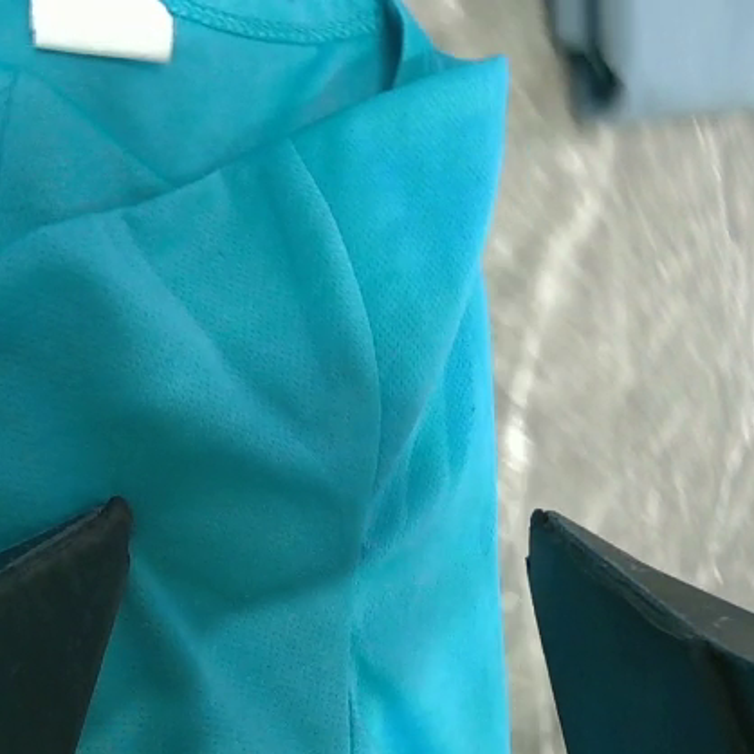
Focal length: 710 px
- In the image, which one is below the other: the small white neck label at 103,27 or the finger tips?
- the finger tips
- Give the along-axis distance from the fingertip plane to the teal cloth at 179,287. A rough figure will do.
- about 4 centimetres
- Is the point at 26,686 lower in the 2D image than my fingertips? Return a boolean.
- true
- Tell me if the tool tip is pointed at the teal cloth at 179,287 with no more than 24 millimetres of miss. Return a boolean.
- false
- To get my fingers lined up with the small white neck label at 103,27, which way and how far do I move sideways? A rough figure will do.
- left by 5 centimetres
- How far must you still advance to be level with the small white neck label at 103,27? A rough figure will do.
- about 8 centimetres
